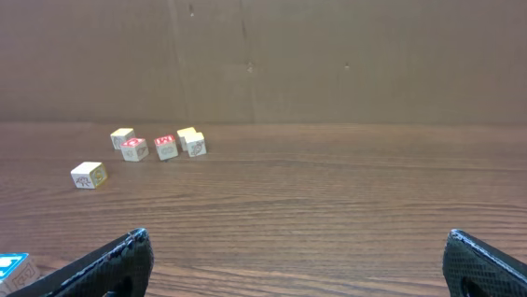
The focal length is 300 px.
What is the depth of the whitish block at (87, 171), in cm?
46.1
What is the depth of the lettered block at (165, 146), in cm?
50.9
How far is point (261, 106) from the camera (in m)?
0.635
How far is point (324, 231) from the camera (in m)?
0.353
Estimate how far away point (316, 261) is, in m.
0.313
